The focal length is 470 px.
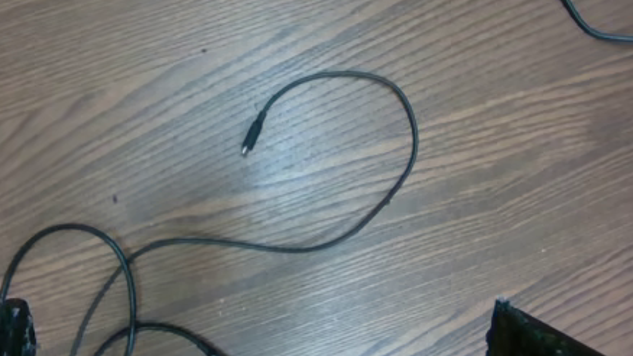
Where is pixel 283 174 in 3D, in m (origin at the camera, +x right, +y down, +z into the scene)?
(-0.029, -0.003, 0.406)

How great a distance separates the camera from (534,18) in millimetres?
445

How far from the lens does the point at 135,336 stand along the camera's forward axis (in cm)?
38.3

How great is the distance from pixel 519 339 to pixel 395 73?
1.172ft

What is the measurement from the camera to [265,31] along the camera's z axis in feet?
1.33

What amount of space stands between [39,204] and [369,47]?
31.4 cm

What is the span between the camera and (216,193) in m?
0.40

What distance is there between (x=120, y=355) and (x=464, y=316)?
297mm

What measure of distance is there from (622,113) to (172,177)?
16.18 inches

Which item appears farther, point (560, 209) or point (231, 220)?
point (560, 209)

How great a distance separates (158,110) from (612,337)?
45.0 cm

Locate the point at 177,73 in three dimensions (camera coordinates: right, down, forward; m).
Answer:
(-0.120, -0.090, 0.392)

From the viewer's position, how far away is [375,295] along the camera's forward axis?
0.42 meters

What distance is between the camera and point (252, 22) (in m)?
0.40

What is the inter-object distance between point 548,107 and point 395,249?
0.627ft

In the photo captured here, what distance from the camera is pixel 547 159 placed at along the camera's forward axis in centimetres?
44.5

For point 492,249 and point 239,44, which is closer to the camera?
point 239,44

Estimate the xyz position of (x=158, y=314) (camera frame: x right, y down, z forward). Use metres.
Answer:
(-0.133, 0.115, 0.387)

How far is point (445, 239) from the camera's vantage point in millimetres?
428

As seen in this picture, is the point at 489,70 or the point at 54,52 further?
the point at 489,70

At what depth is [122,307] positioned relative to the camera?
0.38 meters
